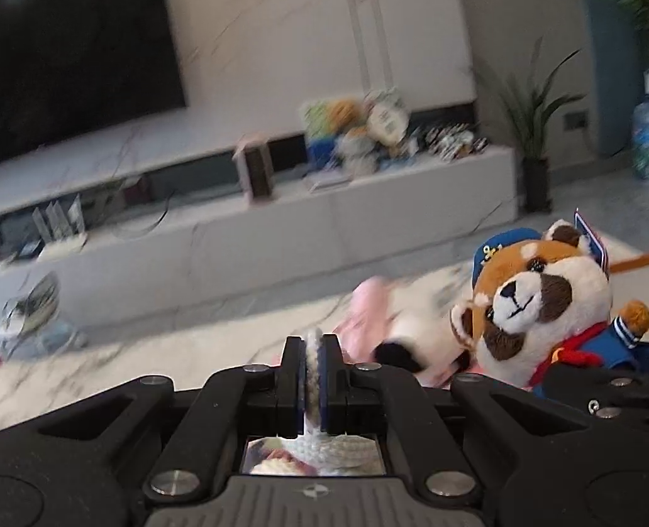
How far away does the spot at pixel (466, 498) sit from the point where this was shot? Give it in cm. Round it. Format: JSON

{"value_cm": 6}

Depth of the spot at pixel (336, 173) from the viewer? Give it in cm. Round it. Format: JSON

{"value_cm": 179}

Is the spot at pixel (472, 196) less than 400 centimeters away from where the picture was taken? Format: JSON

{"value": true}

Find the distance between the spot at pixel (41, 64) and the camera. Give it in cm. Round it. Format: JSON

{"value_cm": 139}

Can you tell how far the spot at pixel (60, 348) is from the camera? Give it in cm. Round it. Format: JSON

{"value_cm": 143}

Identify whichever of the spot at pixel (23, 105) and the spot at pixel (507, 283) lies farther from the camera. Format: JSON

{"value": "spot at pixel (23, 105)"}

